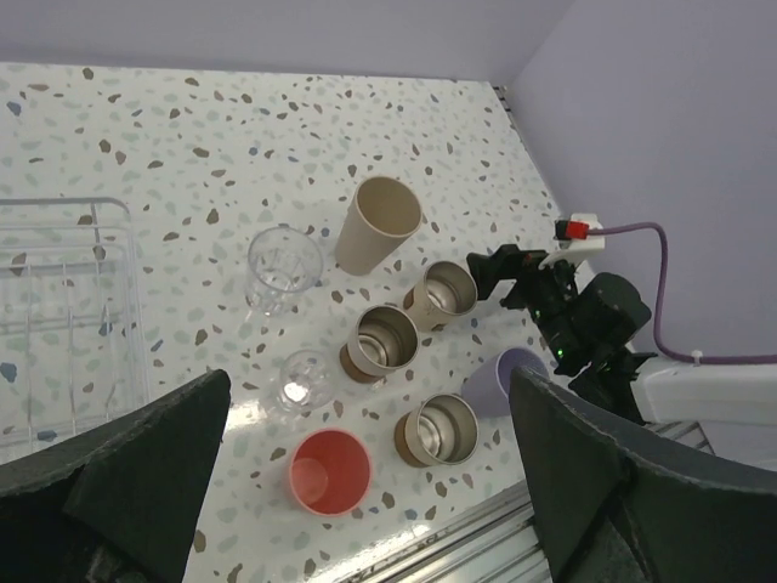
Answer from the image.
[request] If a scanner read the photo column by column starting from the left, which would it reach first: the lavender cup seen at (487,389) or the coral-red cup seen at (330,470)? Format: JSON
[reply] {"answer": "the coral-red cup"}
[request] If the gripper were lined up over the lavender cup seen at (487,389) but meant to reach the coral-red cup seen at (330,470), which way should it shift in the image, right or left? Format: JSON
[reply] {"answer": "left"}
